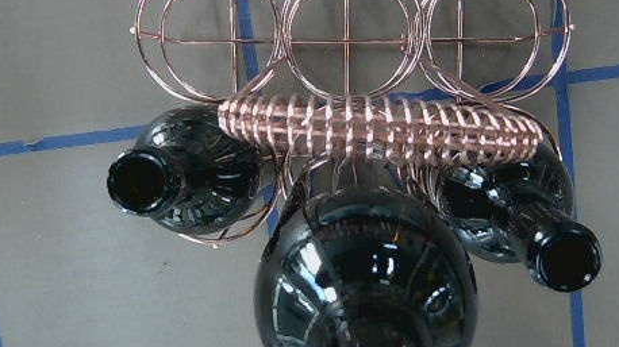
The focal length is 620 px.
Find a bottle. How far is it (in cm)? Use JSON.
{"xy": [187, 177], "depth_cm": 26.3}
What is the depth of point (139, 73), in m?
0.492
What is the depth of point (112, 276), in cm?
51.3
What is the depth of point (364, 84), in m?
0.490
